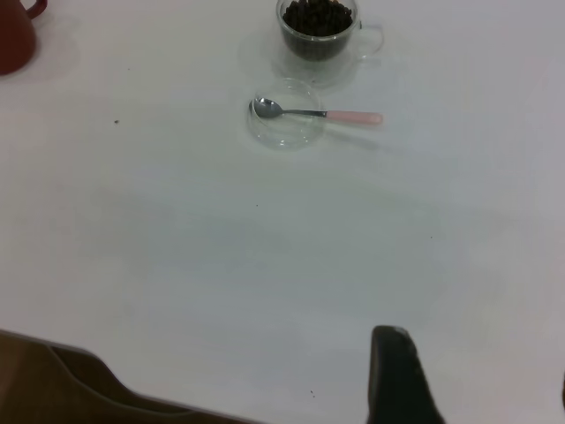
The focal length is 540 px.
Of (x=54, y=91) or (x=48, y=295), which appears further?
(x=54, y=91)

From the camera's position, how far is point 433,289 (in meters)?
0.499

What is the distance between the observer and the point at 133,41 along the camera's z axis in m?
0.653

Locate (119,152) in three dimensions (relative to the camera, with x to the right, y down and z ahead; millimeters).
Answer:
(-168, -69, 572)

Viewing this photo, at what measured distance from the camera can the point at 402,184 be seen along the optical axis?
556mm

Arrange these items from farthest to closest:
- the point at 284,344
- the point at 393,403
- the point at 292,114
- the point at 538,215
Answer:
the point at 292,114, the point at 538,215, the point at 284,344, the point at 393,403

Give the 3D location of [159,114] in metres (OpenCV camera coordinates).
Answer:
(-0.131, -0.114, 0.598)

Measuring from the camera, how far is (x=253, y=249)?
1.697ft

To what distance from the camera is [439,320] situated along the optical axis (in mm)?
484

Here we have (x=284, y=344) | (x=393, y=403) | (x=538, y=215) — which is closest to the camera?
(x=393, y=403)

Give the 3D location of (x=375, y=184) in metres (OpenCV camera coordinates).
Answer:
(0.101, -0.034, 0.555)

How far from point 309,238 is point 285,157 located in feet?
0.327

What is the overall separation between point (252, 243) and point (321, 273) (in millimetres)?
73

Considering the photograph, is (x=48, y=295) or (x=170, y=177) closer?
(x=48, y=295)

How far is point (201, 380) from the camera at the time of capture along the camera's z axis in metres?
0.457

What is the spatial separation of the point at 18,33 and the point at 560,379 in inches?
25.33

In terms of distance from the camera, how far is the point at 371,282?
1.646 feet

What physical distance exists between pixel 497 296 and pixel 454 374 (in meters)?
0.088

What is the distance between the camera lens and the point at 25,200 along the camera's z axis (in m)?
0.542

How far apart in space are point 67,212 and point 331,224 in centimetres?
26.2

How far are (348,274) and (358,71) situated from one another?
0.854 ft

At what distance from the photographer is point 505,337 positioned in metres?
0.477

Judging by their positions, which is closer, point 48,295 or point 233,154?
point 48,295
